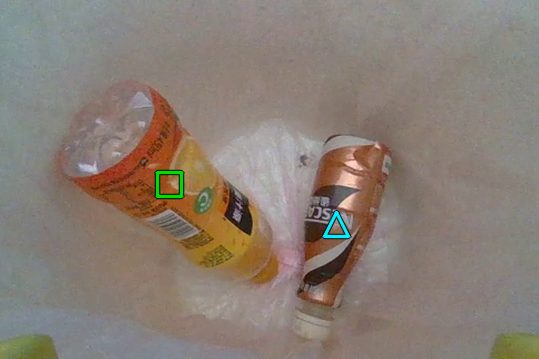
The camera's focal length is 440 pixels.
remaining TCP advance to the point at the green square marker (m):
0.13
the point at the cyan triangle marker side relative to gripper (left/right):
right
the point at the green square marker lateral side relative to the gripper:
left
